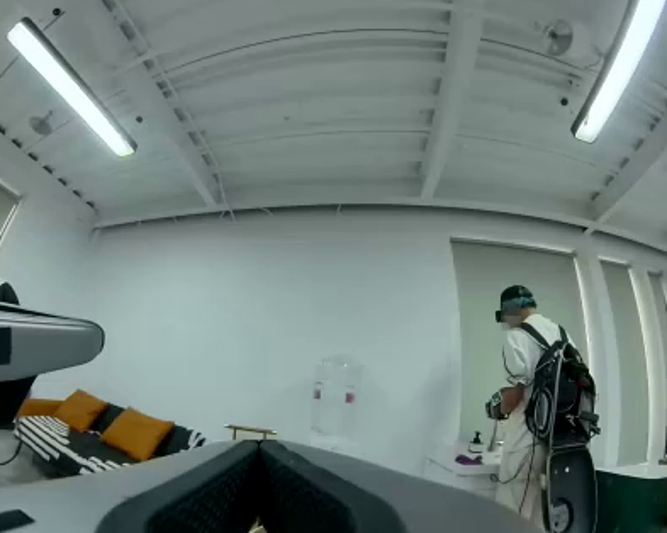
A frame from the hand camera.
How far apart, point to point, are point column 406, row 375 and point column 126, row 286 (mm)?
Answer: About 2890 mm.
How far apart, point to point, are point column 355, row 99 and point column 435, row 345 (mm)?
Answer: About 1794 mm.
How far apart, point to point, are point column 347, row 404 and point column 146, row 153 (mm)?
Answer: About 2658 mm.
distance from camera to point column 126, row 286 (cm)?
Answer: About 222 cm.
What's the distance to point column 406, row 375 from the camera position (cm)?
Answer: About 177 cm.
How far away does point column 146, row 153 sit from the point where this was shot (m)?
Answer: About 1.94 m.
